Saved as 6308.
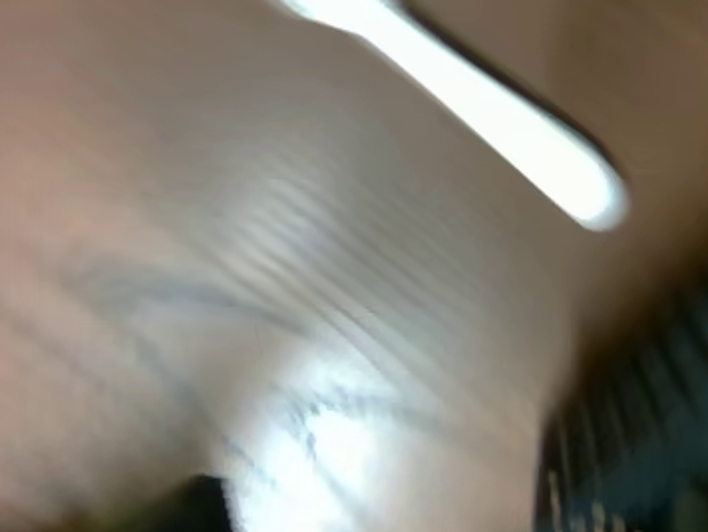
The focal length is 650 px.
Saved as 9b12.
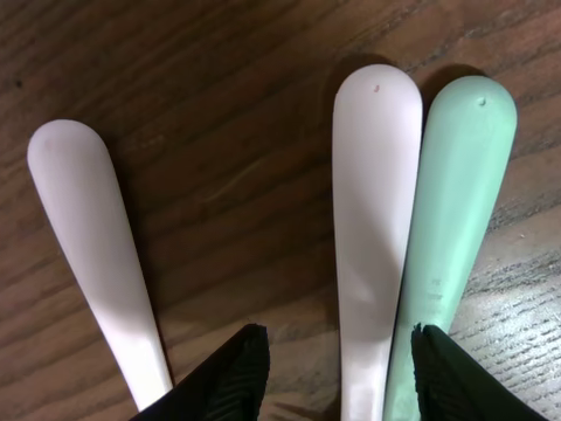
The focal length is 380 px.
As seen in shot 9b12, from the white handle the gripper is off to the right.
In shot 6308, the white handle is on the right.
